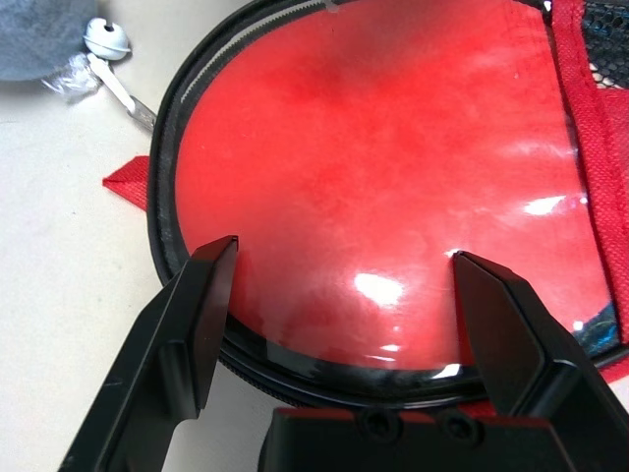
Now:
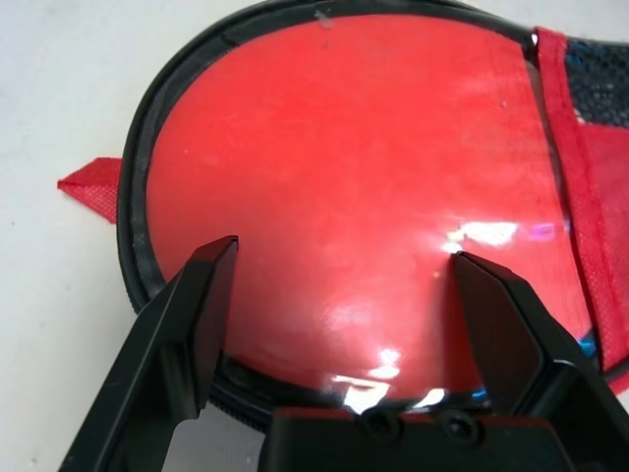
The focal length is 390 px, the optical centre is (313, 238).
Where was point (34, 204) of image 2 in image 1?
[90, 195]
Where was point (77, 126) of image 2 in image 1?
[122, 125]
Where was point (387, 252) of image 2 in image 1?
[400, 228]
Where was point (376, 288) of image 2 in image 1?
[389, 262]
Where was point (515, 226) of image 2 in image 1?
[528, 202]
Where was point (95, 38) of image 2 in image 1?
[136, 45]
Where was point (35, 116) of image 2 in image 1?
[88, 119]
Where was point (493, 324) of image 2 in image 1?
on the gripper
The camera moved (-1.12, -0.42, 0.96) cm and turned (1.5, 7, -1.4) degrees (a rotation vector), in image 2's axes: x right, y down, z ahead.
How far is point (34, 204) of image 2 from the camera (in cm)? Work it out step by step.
Same point in image 1: (90, 195)
Lens distortion: small
With the camera's turn undone = (90, 195) rotated by (-1.5, -7, 1.4) degrees = (24, 196)
Disparity in x = 24 − 34 = -10 px
Pixels from centre = 24 − 313 = -289 px
Depth = (focal length × move right − pixels from centre × move ahead) ÷ disparity = (390 × (-1.12) − (-289) × 0.96) ÷ (-10) = (-436.8 − (-277.44)) ÷ (-10) = -159.36 ÷ (-10) = 15.9 cm
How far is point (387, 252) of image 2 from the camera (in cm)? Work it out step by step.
Same point in image 1: (400, 228)
Lens distortion: small
With the camera's turn undone = (400, 228) rotated by (-1.5, -7, 1.4) degrees = (351, 240)
Disparity in x = 351 − 387 = -36 px
Pixels from centre = 351 − 313 = 38 px
Depth = (focal length × move right − pixels from centre × move ahead) ÷ disparity = (390 × (-1.12) − 38 × 0.96) ÷ (-36) = (-436.8 − 36.48) ÷ (-36) = -473.28 ÷ (-36) = 13.1 cm
